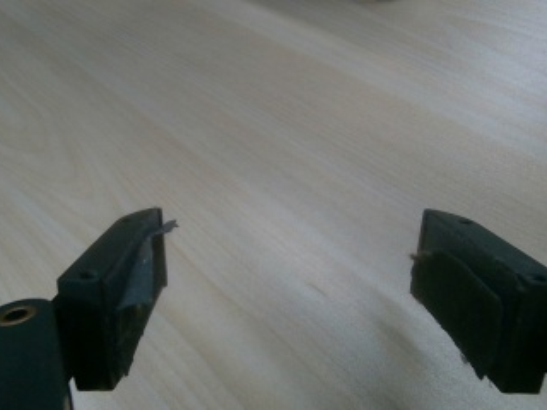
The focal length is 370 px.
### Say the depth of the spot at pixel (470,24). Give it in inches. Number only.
7.7

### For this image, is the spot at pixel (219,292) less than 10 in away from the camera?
Yep

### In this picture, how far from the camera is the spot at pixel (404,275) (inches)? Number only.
5.2

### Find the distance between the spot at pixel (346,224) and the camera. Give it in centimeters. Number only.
14.5

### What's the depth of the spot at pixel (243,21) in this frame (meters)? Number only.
0.217

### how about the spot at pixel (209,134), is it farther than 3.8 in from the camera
Yep

